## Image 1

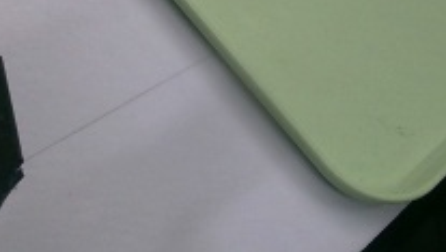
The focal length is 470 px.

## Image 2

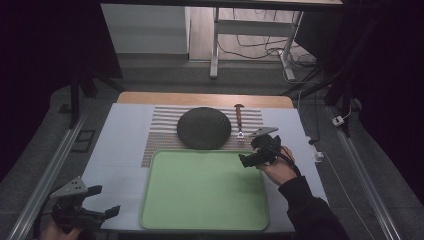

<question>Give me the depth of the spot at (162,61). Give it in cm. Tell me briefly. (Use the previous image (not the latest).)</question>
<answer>About 21.1 cm from the camera.</answer>
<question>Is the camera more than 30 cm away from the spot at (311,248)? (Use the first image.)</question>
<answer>no</answer>
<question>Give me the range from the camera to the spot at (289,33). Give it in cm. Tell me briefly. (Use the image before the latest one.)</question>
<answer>Approximately 23.2 cm.</answer>
